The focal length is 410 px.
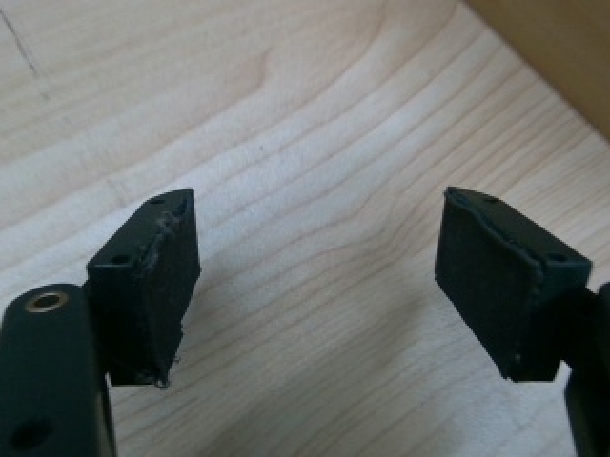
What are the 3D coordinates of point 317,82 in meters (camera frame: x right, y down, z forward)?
(0.004, -0.048, 0.136)

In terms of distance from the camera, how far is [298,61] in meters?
0.139

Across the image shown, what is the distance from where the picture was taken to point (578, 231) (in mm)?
123

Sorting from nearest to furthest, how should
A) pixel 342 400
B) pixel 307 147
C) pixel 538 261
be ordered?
pixel 538 261, pixel 342 400, pixel 307 147

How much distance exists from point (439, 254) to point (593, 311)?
36 mm

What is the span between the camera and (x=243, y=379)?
98mm

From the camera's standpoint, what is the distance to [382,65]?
14.1 centimetres

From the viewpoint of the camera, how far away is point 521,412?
10.1 cm

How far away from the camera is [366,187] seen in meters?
0.122

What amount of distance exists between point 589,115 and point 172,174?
0.134 meters

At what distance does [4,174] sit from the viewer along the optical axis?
0.112 meters

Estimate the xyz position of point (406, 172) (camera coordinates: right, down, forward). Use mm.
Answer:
(31, -17, 126)

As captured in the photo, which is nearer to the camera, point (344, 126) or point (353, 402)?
point (353, 402)

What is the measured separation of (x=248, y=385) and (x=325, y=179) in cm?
6.0

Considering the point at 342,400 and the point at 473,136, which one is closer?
the point at 342,400

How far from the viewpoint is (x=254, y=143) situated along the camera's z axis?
0.408 feet

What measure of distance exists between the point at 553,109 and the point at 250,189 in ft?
0.345

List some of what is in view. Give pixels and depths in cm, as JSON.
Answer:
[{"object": "box wall", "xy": [591, 77], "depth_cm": 13.1}]
